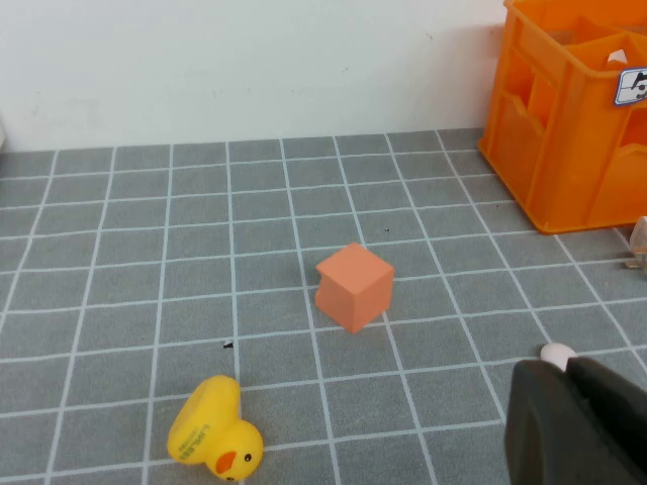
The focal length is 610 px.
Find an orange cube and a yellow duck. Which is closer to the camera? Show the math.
Orange cube: pixel (356, 287), depth ≈ 37.5 cm
Yellow duck: pixel (207, 433), depth ≈ 29.6 cm
Comparison: 29.6 < 37.5
Closer: yellow duck
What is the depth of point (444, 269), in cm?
44.4
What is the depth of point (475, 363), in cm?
37.8
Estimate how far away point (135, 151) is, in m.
0.568
